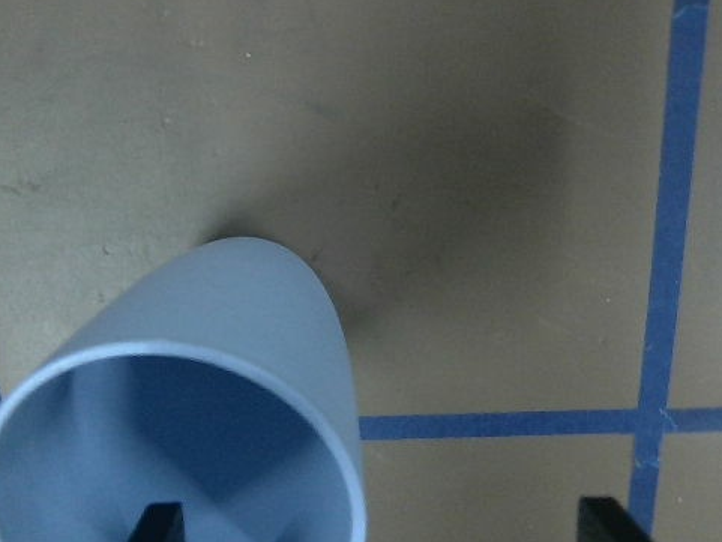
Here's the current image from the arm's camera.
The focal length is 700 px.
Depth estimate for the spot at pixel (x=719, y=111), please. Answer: In this image, the depth of the spot at pixel (x=719, y=111) is roughly 21.1 centimeters.
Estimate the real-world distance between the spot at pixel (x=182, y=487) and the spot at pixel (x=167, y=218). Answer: A straight line from the spot at pixel (x=182, y=487) to the spot at pixel (x=167, y=218) would be 8.4 centimeters long.
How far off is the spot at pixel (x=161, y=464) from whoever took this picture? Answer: Measured from the camera, the spot at pixel (x=161, y=464) is 19.7 centimeters away.
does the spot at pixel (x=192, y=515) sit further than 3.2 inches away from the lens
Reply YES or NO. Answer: YES
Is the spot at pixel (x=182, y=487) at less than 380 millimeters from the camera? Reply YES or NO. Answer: YES
